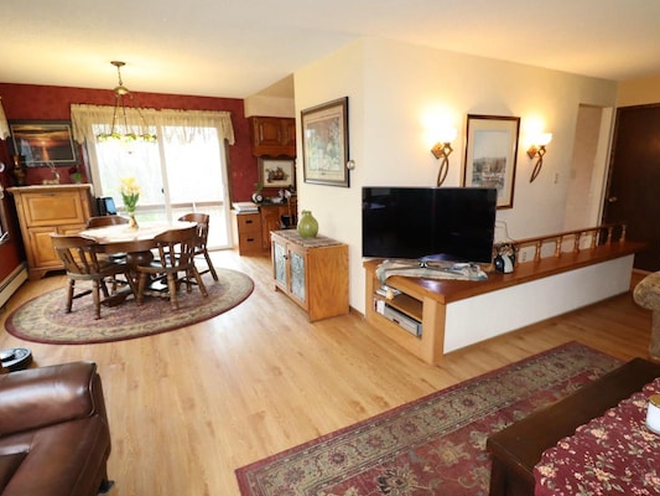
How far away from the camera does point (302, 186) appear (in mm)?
4404

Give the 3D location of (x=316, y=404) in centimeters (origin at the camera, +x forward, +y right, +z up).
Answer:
(234, -8, -99)

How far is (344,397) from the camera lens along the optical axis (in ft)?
7.87

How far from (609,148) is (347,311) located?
4.20 meters

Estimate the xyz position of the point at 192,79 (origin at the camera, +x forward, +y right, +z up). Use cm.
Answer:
(474, -170, 208)

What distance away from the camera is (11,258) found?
471 cm

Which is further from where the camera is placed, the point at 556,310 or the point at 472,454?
the point at 556,310

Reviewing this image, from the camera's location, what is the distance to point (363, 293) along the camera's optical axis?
350 centimetres

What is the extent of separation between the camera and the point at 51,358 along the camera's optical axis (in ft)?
9.84

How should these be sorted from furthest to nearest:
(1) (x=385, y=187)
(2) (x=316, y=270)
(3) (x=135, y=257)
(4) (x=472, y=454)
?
(3) (x=135, y=257) → (2) (x=316, y=270) → (1) (x=385, y=187) → (4) (x=472, y=454)

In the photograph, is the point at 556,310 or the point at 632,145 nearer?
the point at 556,310

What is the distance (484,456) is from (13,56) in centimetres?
508

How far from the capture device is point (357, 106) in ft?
10.3

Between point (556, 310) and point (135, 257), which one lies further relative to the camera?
point (135, 257)

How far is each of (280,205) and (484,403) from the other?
466cm

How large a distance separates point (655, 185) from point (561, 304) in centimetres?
247

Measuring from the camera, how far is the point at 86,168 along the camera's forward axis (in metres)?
5.44

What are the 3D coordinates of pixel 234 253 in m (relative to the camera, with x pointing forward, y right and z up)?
(6.34, -1.59, -0.10)

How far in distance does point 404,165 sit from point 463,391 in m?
1.94

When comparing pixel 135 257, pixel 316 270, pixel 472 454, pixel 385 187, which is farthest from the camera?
pixel 135 257

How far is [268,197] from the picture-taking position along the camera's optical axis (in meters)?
6.52

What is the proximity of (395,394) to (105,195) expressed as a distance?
5.20 meters

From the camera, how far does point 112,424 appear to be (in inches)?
87.4
